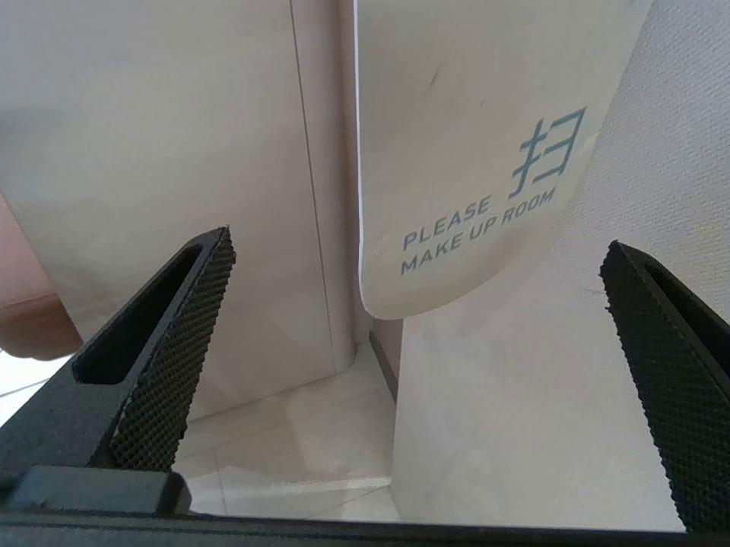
Checking pixel column 359, row 415 against pixel column 96, row 90, the one with less depth is pixel column 96, row 90.
A string stretched from pixel column 697, row 176 to pixel column 52, row 203 would measure six hundred fifty-four millimetres.
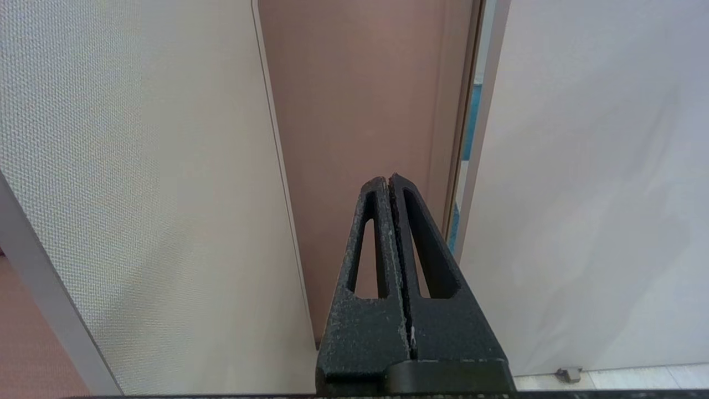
Checking pixel column 606, row 308 against pixel column 574, row 64, the one with less depth is pixel column 574, row 64.
A string stretched from pixel column 317, row 173 to pixel column 328, row 39 would measure two hundred thirty-five millimetres.
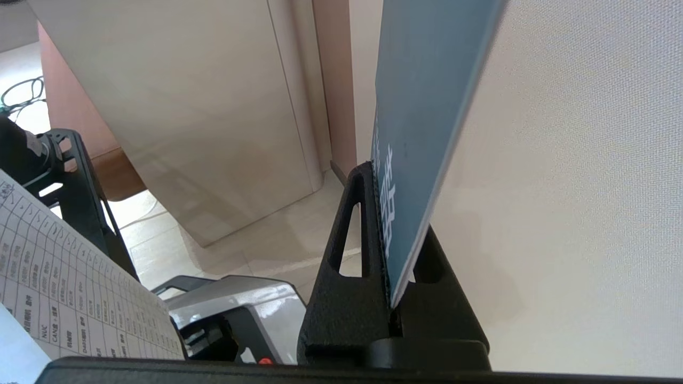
Checking pixel column 632, row 41 against pixel column 542, row 20, the one with less depth is pixel column 632, row 41.
A string stretched from pixel column 542, row 20 to pixel column 50, row 30 would measure six hundred sixty-seven millimetres.
